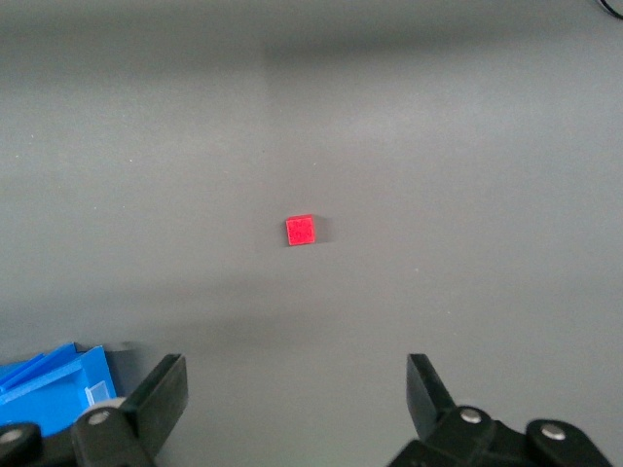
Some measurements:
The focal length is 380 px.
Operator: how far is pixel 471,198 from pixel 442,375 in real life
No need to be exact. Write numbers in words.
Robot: Twenty-nine centimetres.
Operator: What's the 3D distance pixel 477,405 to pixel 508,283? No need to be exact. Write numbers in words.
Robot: Twenty-one centimetres.
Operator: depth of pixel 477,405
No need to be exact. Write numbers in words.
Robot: Sixty-one centimetres.
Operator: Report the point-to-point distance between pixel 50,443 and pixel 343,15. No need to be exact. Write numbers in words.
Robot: Fifty-six centimetres.
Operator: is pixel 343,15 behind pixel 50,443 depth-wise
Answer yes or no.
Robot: Yes.
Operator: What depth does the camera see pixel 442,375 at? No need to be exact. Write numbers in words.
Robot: Sixty-one centimetres.
